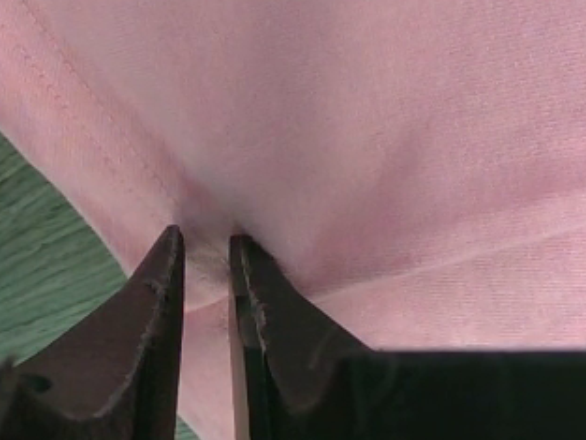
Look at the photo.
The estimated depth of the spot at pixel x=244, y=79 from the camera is 13.4 cm.
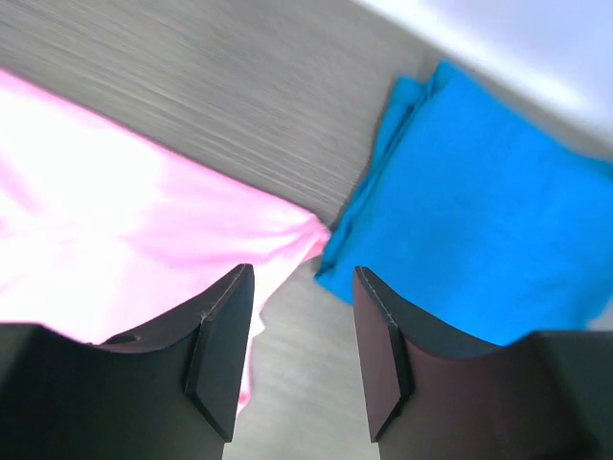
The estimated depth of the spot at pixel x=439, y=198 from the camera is 29.2 cm.
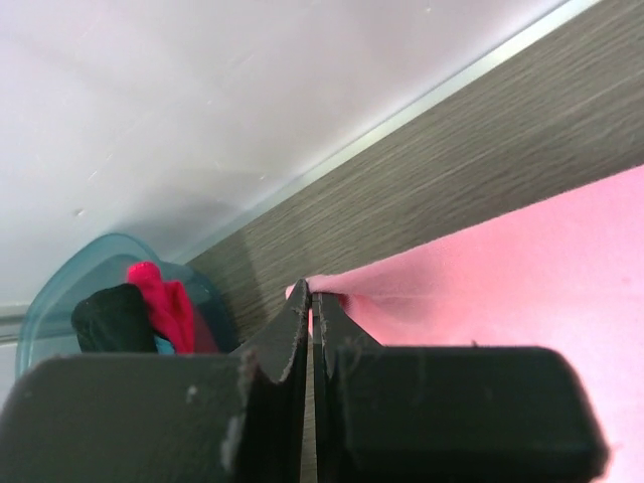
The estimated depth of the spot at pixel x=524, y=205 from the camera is 20.7 cm.
